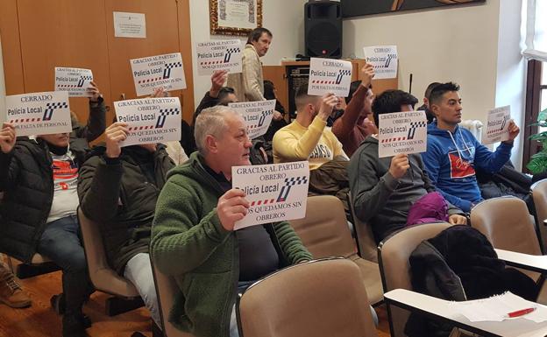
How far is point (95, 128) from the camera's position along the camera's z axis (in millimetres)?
3451

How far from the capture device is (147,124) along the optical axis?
241cm

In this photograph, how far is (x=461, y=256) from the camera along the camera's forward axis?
189 cm

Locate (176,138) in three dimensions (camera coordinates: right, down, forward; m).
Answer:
(-0.48, -0.15, 2.55)

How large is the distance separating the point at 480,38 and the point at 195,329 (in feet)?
15.3

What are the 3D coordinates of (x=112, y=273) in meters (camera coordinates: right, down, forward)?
(-0.76, 0.50, 2.43)

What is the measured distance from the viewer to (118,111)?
232 centimetres

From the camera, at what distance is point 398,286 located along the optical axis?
178 cm

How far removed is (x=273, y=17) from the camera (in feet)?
20.8

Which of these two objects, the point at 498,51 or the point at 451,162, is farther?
the point at 498,51

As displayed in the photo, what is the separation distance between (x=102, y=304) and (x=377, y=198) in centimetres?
186

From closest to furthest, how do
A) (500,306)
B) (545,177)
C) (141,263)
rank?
(500,306) → (141,263) → (545,177)

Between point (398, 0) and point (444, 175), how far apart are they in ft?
10.8

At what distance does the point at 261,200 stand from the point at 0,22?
3.63 metres

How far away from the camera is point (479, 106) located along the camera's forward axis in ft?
17.6

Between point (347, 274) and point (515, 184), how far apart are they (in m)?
2.69

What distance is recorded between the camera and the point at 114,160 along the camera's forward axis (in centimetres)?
222

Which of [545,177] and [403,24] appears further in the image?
[403,24]

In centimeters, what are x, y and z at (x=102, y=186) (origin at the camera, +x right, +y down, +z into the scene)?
(-74, 8, 223)

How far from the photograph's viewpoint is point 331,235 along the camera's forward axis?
2.52m

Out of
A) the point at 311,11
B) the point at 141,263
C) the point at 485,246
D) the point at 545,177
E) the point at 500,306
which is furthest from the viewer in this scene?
the point at 311,11

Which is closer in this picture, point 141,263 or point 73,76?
point 141,263

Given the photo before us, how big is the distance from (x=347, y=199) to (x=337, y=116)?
1755 mm
